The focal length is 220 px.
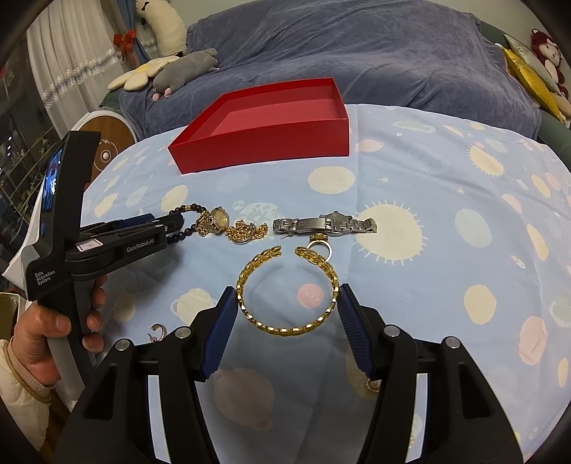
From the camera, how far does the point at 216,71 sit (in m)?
0.946

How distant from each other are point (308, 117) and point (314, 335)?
0.337m

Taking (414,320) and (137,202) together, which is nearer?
(414,320)

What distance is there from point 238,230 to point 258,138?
11.6 cm

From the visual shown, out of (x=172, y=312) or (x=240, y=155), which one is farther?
(x=240, y=155)

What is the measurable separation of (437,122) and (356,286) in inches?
13.35

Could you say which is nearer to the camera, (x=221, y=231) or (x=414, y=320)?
(x=414, y=320)

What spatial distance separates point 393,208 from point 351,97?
2.301 feet

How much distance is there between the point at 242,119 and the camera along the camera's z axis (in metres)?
0.388

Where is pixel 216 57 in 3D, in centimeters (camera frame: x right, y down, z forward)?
(-44.5, -111.7, 102.8)

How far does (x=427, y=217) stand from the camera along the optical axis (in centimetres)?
17.2

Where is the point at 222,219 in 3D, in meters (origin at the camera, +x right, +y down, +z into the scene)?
(-0.060, -0.012, 0.205)

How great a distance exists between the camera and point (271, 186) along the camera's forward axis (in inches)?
9.28

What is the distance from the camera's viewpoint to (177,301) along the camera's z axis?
0.540ft

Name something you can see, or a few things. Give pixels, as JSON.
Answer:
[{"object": "gold bangle", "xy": [286, 289]}]

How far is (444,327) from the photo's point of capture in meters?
0.112

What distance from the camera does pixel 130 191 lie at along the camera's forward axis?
311 mm

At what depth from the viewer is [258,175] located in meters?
0.253
